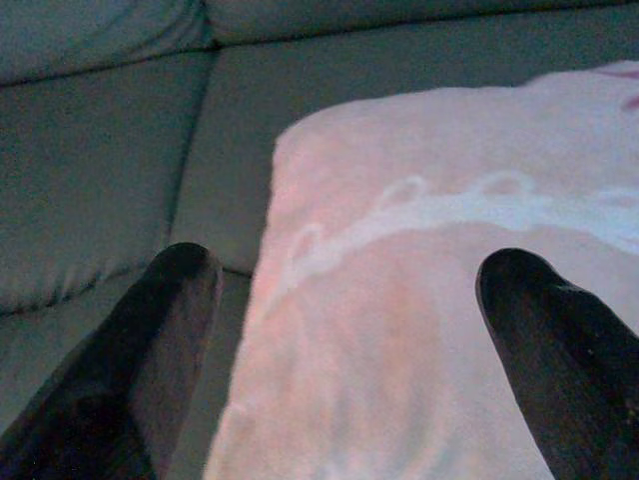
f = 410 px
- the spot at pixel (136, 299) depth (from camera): 7.5 centimeters
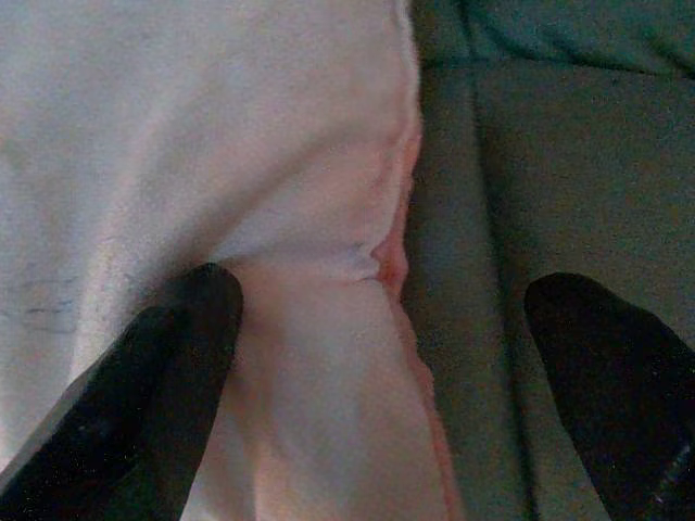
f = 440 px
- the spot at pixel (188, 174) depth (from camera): 9.1 centimeters
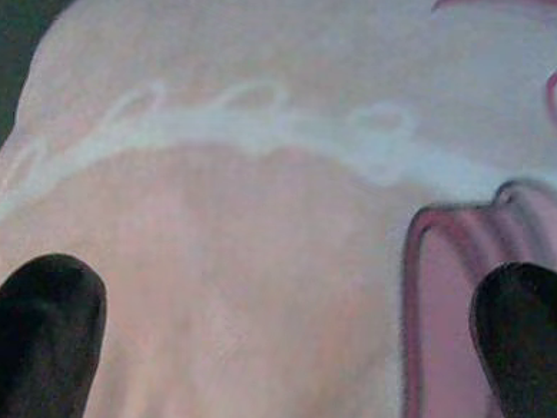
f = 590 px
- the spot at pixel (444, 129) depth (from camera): 23.4 centimeters
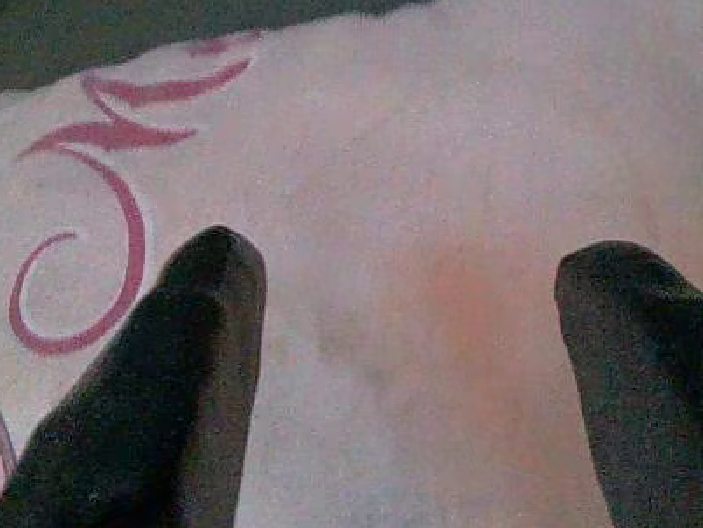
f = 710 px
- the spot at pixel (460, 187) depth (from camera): 18.8 centimeters
